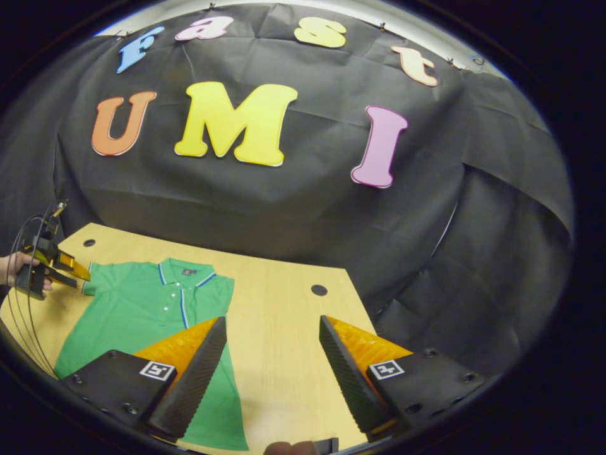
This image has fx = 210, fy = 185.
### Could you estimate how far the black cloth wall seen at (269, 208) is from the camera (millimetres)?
about 635 mm

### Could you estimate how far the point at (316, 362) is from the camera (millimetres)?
about 346 mm

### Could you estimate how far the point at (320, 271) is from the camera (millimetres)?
about 717 mm

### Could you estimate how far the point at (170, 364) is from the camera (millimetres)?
about 61 mm

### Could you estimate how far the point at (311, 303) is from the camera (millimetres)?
about 539 mm

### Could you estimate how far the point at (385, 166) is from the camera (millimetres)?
about 598 mm

